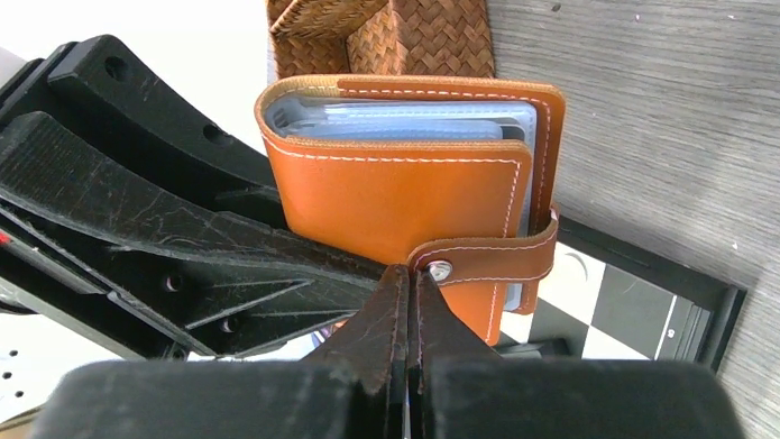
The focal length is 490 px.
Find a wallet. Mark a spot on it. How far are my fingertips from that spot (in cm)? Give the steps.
Where the fingertips would meet: at (410, 277), depth ~ 14.9 cm
Wallet: at (409, 191), depth ~ 12.7 cm
Ahead = object depth - fingertip depth = 12.7 - 14.9 = -2.2 cm
Right of the fingertips ~ 0.0 cm
Down from the fingertips ~ -2.5 cm
Straight-line distance = sqrt(ahead**2 + right**2 + down**2) = sqrt((-2.2)**2 + 0.0**2 + (-2.5)**2) = 3.3 cm
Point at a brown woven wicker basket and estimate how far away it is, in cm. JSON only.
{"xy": [373, 15], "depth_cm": 42.6}
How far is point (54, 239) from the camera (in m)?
0.126
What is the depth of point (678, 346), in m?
0.215
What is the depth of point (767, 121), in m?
0.206
